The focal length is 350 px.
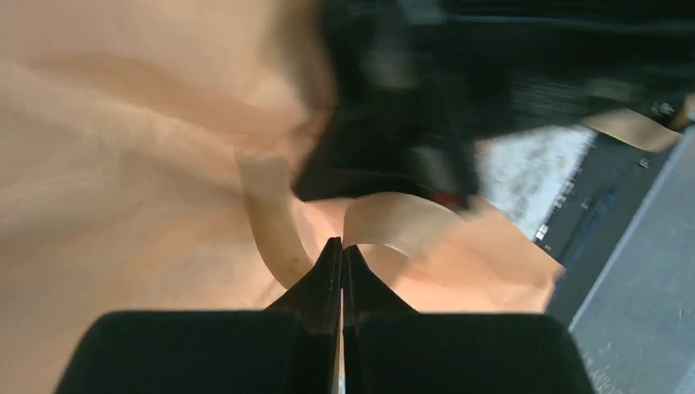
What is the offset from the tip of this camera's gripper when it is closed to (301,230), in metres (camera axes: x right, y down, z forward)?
(-0.029, 0.000, 0.078)

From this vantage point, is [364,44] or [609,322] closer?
[364,44]

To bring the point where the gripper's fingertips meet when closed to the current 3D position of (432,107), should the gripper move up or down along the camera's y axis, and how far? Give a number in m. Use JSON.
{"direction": "up", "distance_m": 0.048}

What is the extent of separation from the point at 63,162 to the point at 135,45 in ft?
0.24

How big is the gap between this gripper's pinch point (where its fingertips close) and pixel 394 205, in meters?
0.03

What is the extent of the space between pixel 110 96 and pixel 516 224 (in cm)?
32.4

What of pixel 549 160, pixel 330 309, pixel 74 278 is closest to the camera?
pixel 330 309

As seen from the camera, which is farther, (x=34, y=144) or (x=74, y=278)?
(x=74, y=278)

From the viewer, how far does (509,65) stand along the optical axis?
0.339ft

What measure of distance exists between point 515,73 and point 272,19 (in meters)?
0.15

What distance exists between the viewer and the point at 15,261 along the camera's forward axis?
188 mm

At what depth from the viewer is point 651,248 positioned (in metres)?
0.41

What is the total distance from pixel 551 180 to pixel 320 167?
0.25 metres

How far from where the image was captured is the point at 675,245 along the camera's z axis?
1.414 feet

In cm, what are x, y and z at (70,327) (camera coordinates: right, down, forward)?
(-16.8, 7.6, 20.9)

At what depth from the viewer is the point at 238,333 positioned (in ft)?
0.10

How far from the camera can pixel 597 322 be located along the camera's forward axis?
1.361 feet

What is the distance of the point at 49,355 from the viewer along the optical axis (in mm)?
209

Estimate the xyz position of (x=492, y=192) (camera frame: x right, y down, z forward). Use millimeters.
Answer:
(123, -7, 303)

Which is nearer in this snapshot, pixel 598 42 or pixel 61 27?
pixel 598 42

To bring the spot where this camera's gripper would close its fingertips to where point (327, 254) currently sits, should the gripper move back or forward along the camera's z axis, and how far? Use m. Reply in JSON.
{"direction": "back", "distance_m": 0.028}

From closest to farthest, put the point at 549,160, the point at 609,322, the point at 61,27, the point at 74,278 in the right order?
1. the point at 61,27
2. the point at 74,278
3. the point at 549,160
4. the point at 609,322

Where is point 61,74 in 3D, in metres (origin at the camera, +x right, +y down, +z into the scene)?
(-0.147, -0.064, 0.177)

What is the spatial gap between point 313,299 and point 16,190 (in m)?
0.19

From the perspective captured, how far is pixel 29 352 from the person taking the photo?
0.20 meters

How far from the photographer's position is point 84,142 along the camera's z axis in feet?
0.62

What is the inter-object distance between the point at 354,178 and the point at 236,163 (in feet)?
0.27
